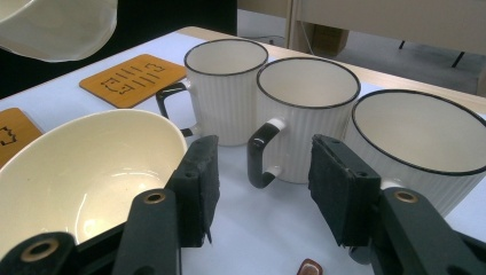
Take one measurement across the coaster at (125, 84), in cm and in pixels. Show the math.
Actual size ≈ 14.1 cm
Opposite edges: (98, 97), (175, 64)
Size in pixels = √((175 - 98)² + (97 - 64)²) = 84 px
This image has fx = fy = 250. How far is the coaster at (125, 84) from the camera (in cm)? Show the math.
Distance = focal length · actual size / size in pixels = 250 · 14.1 / 84 = 42.0 cm
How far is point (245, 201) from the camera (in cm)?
23.6
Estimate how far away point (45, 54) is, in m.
0.20
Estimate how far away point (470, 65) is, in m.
1.80
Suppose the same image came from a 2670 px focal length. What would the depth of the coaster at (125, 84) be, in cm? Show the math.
Distance = focal length · actual size / size in pixels = 2670 · 14.1 / 84 = 448.2 cm
